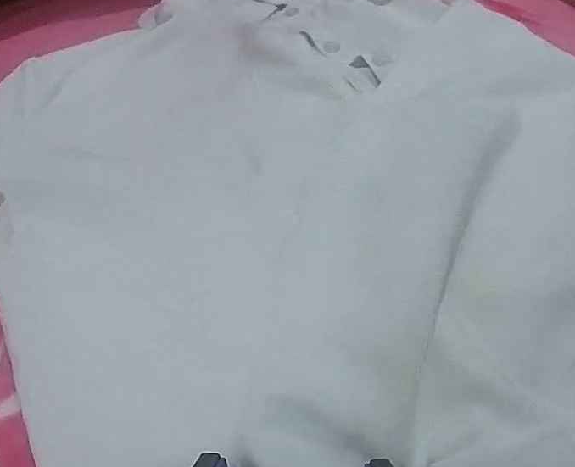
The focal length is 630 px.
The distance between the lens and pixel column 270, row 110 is 343 mm.
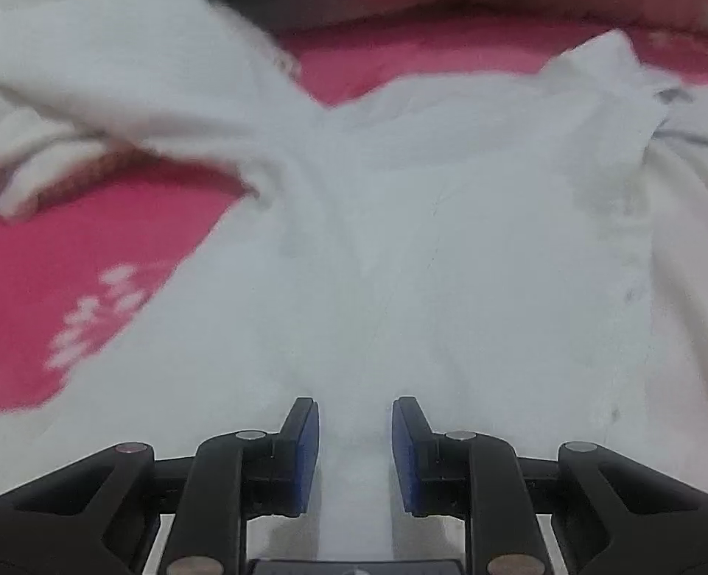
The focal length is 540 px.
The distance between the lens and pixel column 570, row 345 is 208 mm.
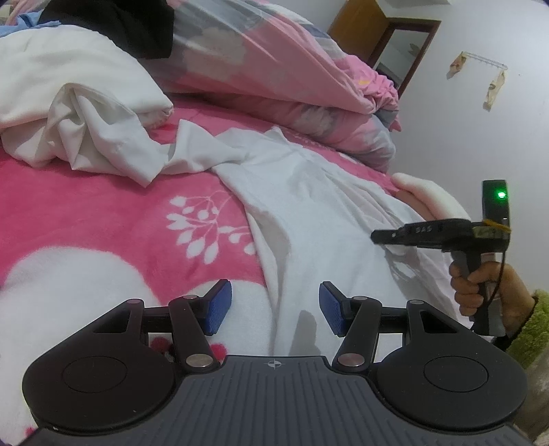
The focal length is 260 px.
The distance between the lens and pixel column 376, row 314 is 86 mm.
